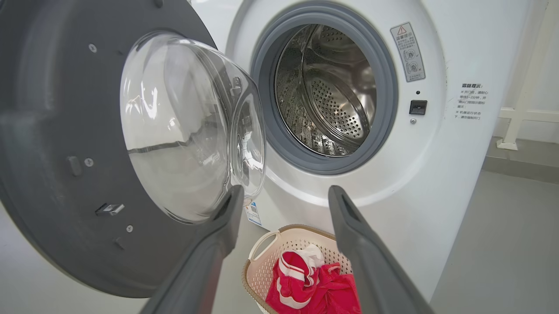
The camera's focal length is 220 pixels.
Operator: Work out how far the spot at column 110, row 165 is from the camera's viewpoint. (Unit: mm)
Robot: 178
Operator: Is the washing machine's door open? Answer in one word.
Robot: Yes
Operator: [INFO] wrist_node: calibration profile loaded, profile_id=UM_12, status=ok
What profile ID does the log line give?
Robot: The profile ID in the log line is UM_12.
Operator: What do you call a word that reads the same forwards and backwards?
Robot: A palindrome
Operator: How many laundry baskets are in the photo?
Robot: One basket
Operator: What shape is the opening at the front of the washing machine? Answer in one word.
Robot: Round
